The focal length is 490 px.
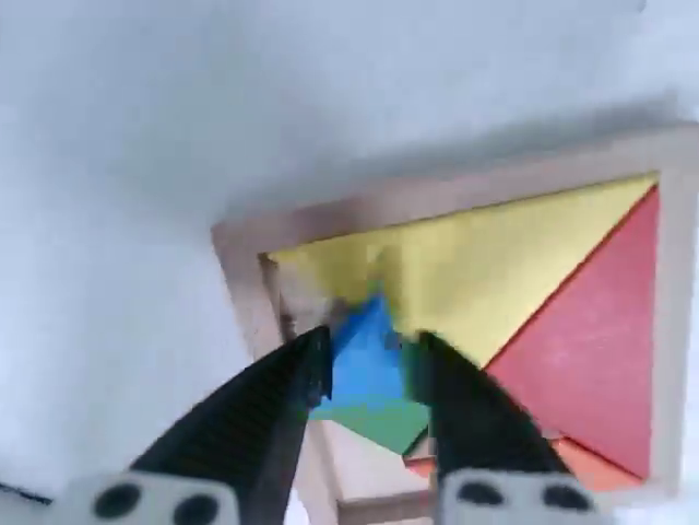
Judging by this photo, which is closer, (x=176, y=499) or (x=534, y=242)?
(x=176, y=499)

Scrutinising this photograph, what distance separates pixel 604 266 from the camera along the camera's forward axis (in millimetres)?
124

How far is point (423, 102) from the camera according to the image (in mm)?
114

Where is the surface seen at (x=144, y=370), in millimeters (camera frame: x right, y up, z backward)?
(-65, -32, -148)

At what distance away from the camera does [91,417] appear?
0.512 feet

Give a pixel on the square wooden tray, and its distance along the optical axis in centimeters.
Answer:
(459, 199), 11.7 centimeters

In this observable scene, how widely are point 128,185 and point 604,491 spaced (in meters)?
0.168

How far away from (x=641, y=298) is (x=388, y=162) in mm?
75

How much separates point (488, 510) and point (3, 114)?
132 millimetres

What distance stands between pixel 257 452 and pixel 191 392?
0.076 meters

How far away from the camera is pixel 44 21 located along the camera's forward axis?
10.7 cm

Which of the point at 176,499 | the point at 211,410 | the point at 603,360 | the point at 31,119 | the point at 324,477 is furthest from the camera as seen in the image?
the point at 324,477

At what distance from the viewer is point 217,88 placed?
0.372 ft

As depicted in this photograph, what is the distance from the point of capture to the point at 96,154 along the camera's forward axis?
12.0cm

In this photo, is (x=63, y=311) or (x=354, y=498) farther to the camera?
(x=354, y=498)

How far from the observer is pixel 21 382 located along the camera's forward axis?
0.150 m

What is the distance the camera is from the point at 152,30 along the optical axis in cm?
10.8

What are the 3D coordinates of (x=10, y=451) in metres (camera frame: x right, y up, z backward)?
(-0.116, -0.062, -0.162)
